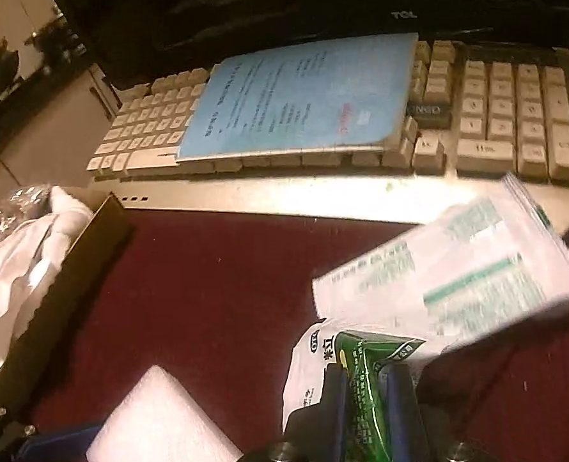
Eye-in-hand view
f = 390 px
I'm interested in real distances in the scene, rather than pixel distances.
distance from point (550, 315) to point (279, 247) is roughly 15.7 cm
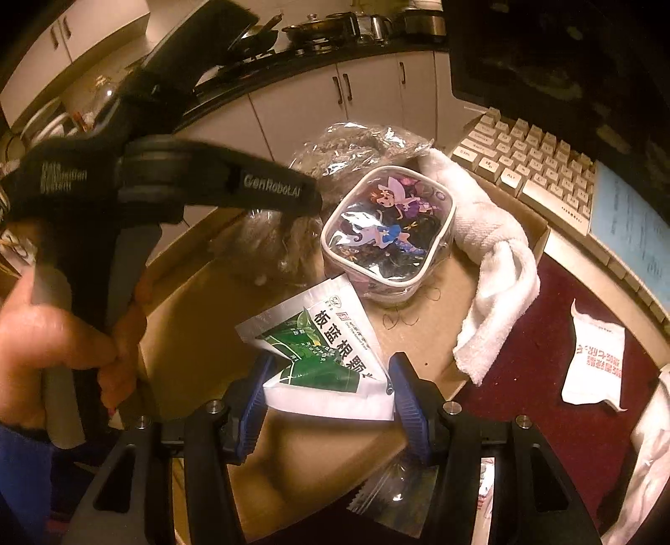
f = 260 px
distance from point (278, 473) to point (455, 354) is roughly 11.3 cm
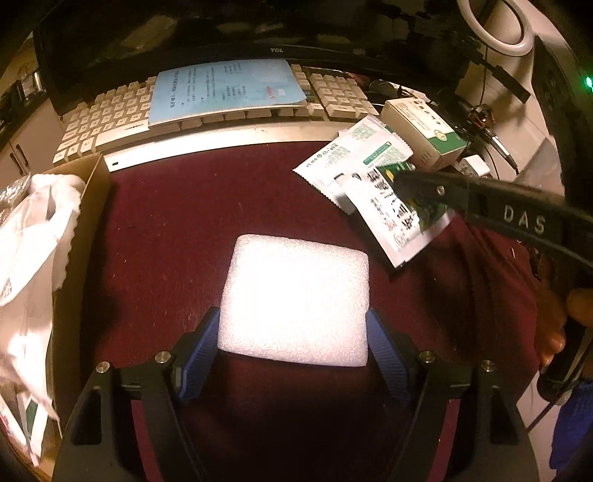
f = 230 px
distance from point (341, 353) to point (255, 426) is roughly 6.5 cm
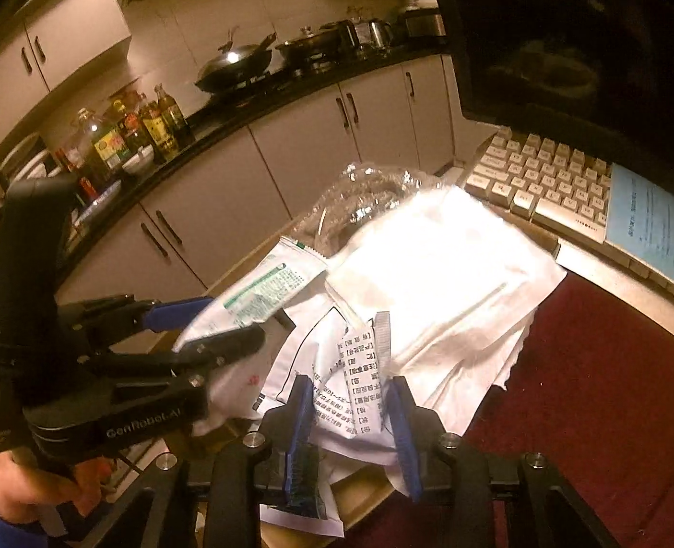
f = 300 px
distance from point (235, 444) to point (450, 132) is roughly 181.1 cm
